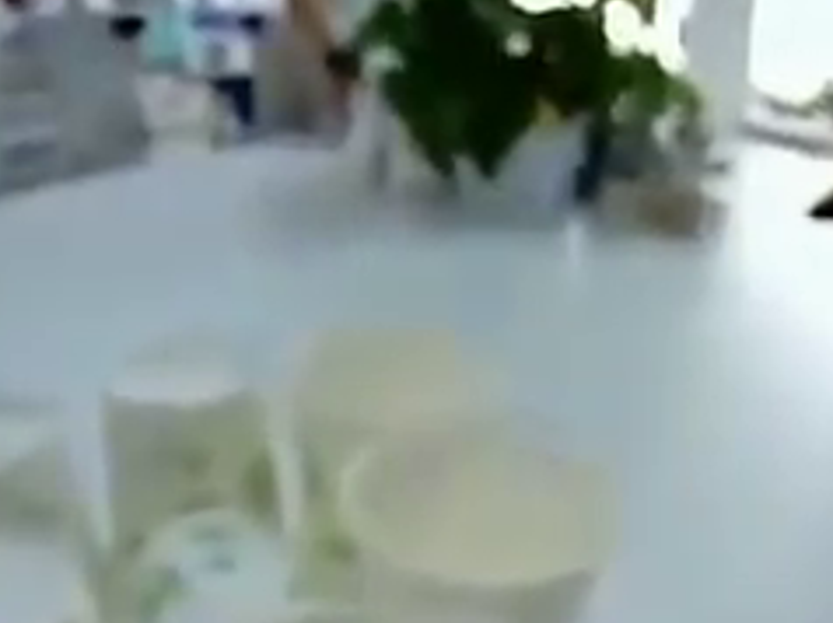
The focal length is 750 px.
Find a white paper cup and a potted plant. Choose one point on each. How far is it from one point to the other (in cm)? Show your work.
White paper cup: at (463, 516), depth ≈ 19.4 cm
Potted plant: at (509, 89), depth ≈ 70.8 cm
Gap in the image plane ≈ 37.5 cm
Depth gap = 70.8 - 19.4 = 51.4 cm
Distance = sqrt(gap in the image plane^2 + depth gap^2) = sqrt(37.5^2 + 51.4^2) = 63.6 cm
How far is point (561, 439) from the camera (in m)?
0.39
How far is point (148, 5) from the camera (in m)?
4.40
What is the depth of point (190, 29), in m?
4.72
